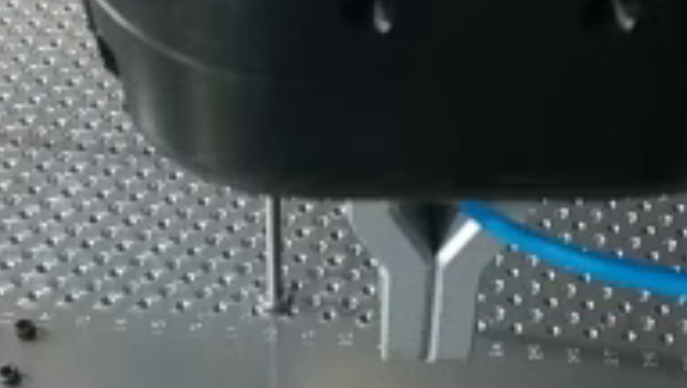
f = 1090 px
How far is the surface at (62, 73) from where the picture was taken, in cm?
~72.5 cm
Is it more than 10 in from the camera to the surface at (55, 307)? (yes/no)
Yes
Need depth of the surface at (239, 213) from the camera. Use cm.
~63.8 cm
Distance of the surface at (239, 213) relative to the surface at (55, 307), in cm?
~11.9 cm
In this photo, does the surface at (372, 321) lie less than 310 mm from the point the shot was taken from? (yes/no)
No
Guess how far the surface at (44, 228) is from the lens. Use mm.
~625 mm
